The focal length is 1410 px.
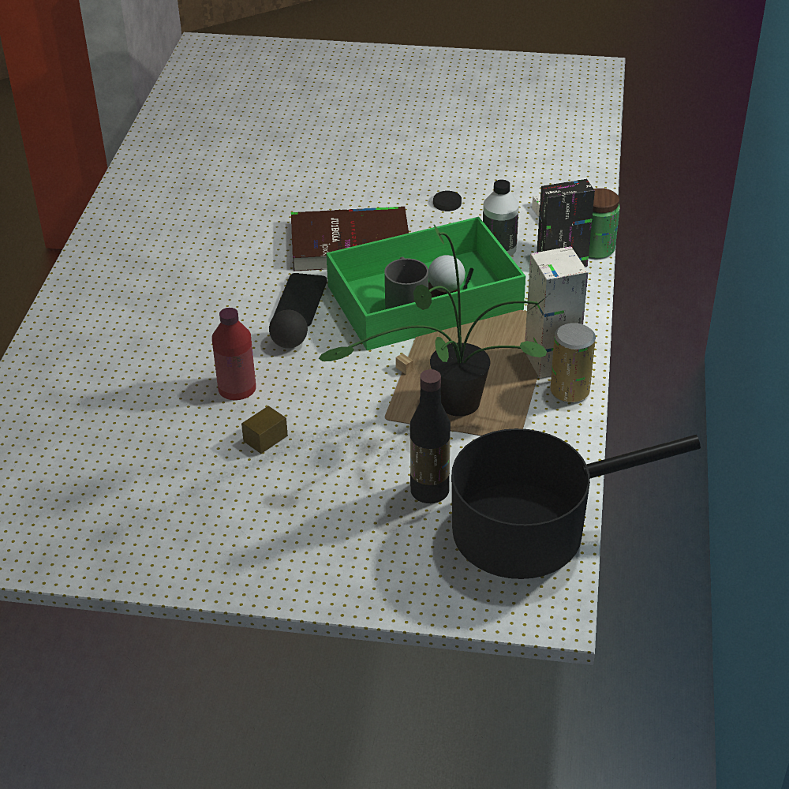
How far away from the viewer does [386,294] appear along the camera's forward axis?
246.7 centimetres

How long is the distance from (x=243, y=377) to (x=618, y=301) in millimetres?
1869

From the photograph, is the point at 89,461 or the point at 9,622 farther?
the point at 9,622

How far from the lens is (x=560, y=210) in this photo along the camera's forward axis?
250.8 cm

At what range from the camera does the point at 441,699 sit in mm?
2933

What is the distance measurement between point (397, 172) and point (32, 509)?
3.602 ft

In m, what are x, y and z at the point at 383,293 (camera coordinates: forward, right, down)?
(2.552, -0.019, -0.184)

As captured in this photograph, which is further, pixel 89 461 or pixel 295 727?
pixel 295 727

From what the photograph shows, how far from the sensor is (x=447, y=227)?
258.8cm

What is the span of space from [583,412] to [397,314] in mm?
362

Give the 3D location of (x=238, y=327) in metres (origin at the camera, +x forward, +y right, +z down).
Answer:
(2.269, -0.251, -0.107)

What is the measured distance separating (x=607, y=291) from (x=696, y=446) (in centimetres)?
57.3

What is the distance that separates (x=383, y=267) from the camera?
2589mm

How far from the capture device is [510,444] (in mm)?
2126

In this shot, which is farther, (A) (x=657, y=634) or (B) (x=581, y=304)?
(A) (x=657, y=634)

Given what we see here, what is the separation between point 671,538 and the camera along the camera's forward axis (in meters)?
3.267

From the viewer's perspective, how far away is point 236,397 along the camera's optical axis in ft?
7.665
